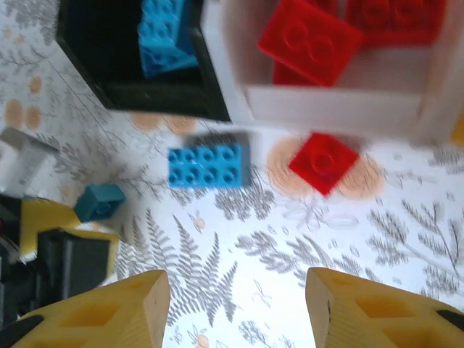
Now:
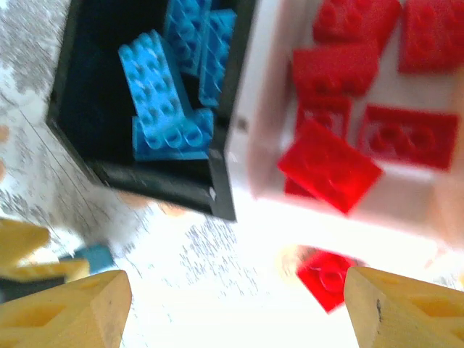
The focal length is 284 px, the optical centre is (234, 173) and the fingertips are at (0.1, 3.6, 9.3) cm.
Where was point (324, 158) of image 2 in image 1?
[303, 33]
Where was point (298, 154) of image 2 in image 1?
[277, 32]
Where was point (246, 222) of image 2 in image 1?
[241, 121]
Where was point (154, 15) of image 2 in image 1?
out of view
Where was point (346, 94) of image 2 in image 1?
out of view
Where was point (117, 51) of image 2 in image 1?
out of view
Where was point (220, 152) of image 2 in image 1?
[198, 29]
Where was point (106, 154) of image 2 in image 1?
[115, 74]
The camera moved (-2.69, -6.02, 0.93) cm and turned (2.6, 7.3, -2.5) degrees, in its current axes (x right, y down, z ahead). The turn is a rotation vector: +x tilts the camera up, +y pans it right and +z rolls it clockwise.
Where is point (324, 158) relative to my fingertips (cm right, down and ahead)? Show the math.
Same point in image 1: (303, 33)
Lens distortion: small
Corrected for the turn = (303, 33) rotated by (-2.6, -7.3, 2.5) degrees = (270, 54)
Disparity in y = 54 - 158 = -104 px
Pixels from centre = 54 - 173 = -119 px
Depth = (focal length * move down - pixels from centre * move ahead) / disparity = (284 * (-6.02) - (-119) * 0.93) / (-104) = (-1709.68 - (-110.67)) / (-104) = -1599.01 / (-104) = 15.4 cm
Right of the camera = (x - centre x) * depth / focal length = (324 - 234) * 15.4 / 284 = 4.9 cm
Down from the camera = (y - centre y) * depth / focal length = (158 - 173) * 15.4 / 284 = -0.8 cm
From the fingertips = (right, down, depth) - fingertips = (4.9, -0.8, 15.4) - (0.1, 3.6, 9.3) = (4.8, -4.4, 6.1) cm
Between the fingers? no
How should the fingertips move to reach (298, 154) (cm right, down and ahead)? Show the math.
Same point in image 1: (277, 32)
Lens distortion: small
Corrected for the turn = (277, 32) rotated by (-2.6, -7.3, 2.5) degrees = (246, 50)
Disparity in y = 50 - 154 = -104 px
Pixels from centre = 50 - 173 = -123 px
Depth = (focal length * move down - pixels from centre * move ahead) / disparity = (284 * (-6.02) - (-123) * 0.93) / (-104) = (-1709.68 - (-114.39)) / (-104) = -1595.29 / (-104) = 15.3 cm
Right of the camera = (x - centre x) * depth / focal length = (298 - 234) * 15.3 / 284 = 3.4 cm
Down from the camera = (y - centre y) * depth / focal length = (154 - 173) * 15.3 / 284 = -1.0 cm
From the fingertips = (right, down, depth) - fingertips = (3.4, -1.0, 15.3) - (0.1, 3.6, 9.3) = (3.3, -4.6, 6.0) cm
Between the fingers? no
